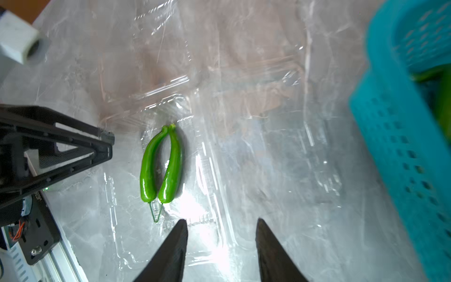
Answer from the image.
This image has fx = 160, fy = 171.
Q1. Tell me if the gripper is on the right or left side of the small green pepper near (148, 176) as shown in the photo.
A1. right

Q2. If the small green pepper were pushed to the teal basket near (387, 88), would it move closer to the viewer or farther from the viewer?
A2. closer

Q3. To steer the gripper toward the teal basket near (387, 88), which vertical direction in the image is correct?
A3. up

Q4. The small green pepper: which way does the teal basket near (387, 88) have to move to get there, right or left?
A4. left

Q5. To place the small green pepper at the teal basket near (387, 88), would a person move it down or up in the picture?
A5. up

